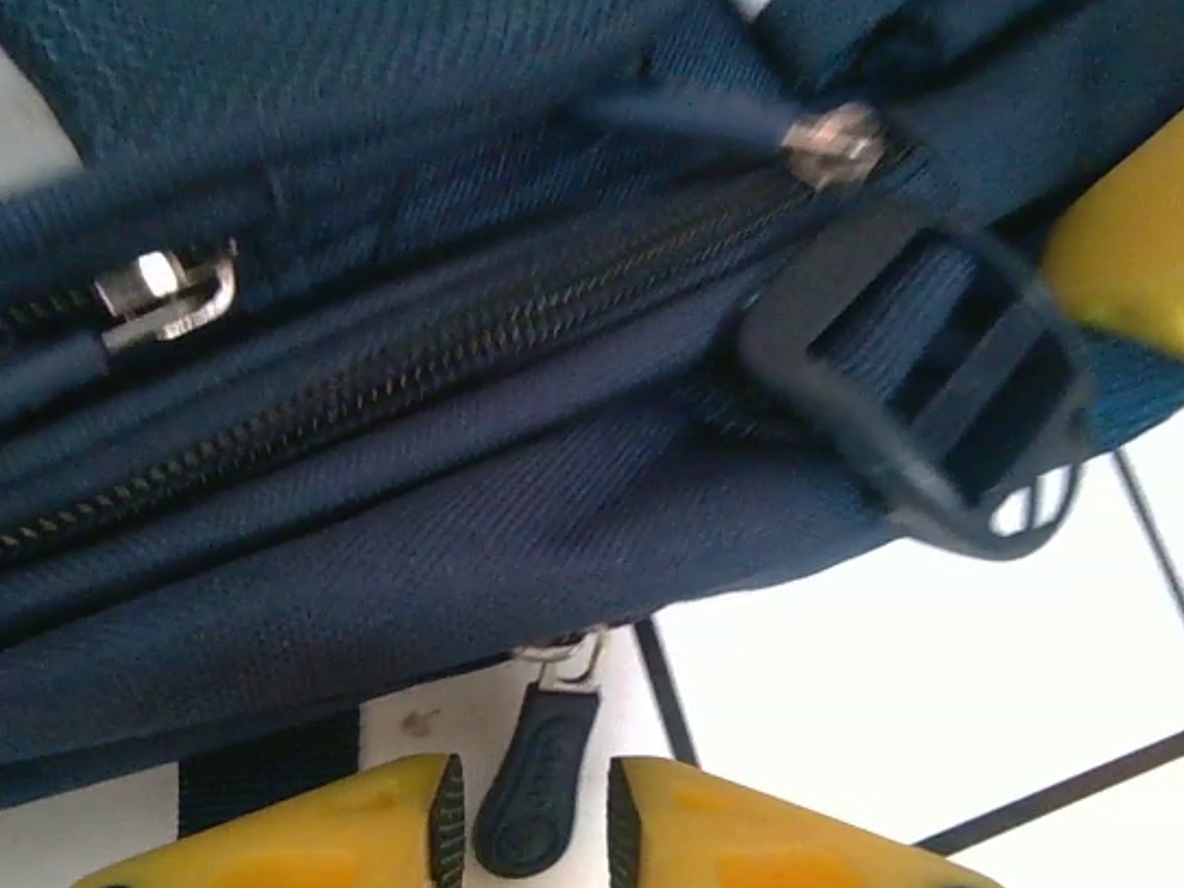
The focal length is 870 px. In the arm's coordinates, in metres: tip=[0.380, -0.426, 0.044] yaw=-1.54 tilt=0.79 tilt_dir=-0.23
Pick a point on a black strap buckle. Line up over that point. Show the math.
Black strap buckle: at (923, 404)
Spot straight below the gripper: (491, 786)
Error right in the image ≈ 0.035 m
Error up in the image ≈ 0.039 m
Image right, in the arm's axes = (cos(yaw), sin(yaw)) = (cos(-1.54), sin(-1.54)) = (0.031, -1.000)
Image up, in the arm's axes = (-sin(yaw), cos(yaw)) = (1.000, 0.031)
Move = error right * image right + error up * image up = 0.035 * (0.031, -1.000) + 0.039 * (1.000, 0.031) = (0.040, -0.034) m
New position = tip + move = (0.380, -0.426) + (0.040, -0.034) = (0.420, -0.460) m
Distance to move = sqrt(0.040^2 + (-0.034)^2) = 0.052 m
Lined up to begin with (within 0.02 m)? 0.052 >= 0.02, so no
